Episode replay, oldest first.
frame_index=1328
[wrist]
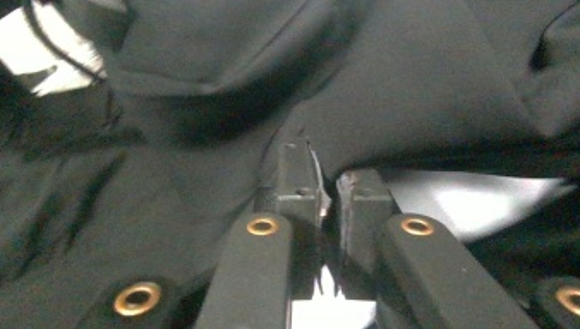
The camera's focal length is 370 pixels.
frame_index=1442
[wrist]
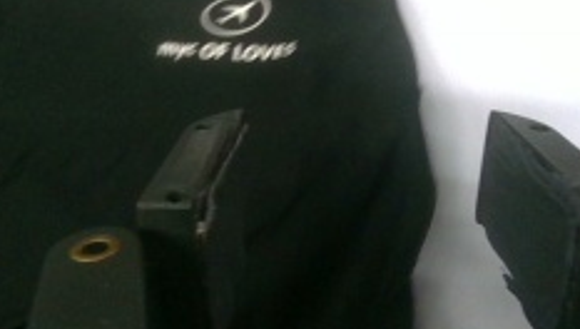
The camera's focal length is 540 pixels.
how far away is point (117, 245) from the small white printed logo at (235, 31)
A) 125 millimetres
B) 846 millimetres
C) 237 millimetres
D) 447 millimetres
A) 125 millimetres
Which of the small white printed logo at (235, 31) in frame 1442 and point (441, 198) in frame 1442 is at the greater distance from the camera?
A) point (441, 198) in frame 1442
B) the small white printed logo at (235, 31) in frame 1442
B) the small white printed logo at (235, 31) in frame 1442
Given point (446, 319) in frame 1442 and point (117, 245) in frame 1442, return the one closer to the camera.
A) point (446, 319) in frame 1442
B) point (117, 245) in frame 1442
B) point (117, 245) in frame 1442
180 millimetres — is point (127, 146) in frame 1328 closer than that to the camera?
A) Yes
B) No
B) No
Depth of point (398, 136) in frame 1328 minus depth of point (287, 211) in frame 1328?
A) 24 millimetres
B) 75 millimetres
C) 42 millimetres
C) 42 millimetres
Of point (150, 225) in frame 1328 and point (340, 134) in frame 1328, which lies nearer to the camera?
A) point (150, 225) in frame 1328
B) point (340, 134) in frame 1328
B) point (340, 134) in frame 1328
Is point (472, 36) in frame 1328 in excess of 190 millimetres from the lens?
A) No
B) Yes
A) No
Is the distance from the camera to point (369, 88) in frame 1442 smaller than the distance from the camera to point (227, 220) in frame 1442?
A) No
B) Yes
A) No
